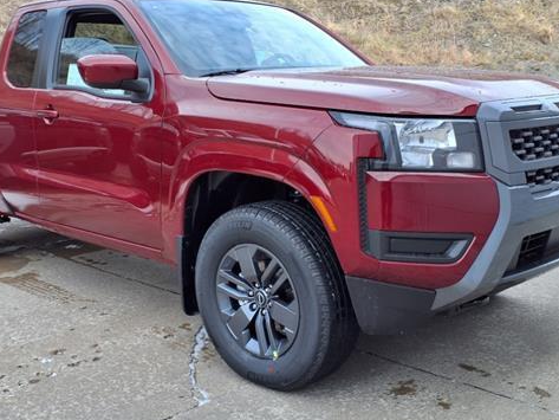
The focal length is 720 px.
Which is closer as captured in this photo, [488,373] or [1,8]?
[488,373]

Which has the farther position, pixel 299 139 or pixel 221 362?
pixel 221 362

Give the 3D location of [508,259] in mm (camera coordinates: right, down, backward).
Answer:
(887, 192, -2824)

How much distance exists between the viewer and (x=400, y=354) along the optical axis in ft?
12.2

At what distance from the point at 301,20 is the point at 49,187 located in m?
1.96

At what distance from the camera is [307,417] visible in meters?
3.07

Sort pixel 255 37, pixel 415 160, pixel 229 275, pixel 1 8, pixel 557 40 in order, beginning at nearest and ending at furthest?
1. pixel 415 160
2. pixel 229 275
3. pixel 255 37
4. pixel 1 8
5. pixel 557 40

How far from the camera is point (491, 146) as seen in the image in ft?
8.94

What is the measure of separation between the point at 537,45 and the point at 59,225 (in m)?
23.4

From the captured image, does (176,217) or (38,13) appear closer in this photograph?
(176,217)

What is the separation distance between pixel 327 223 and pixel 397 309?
1.43 ft

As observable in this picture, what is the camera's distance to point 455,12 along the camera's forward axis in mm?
27280

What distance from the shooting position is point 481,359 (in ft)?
12.0

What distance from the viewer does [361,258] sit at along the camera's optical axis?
282 cm

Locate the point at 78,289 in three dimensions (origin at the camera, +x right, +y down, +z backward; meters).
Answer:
(-1.35, 0.53, -4.78)

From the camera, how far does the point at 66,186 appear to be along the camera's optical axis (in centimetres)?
416

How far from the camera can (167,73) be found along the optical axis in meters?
3.53

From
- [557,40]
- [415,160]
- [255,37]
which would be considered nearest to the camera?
[415,160]

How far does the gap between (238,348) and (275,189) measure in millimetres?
780

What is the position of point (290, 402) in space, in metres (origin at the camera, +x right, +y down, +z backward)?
(0.05, 0.85, -3.19)

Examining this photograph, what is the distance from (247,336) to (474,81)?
1.53 metres

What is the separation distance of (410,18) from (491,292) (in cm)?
2575

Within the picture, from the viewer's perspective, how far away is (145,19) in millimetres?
3759
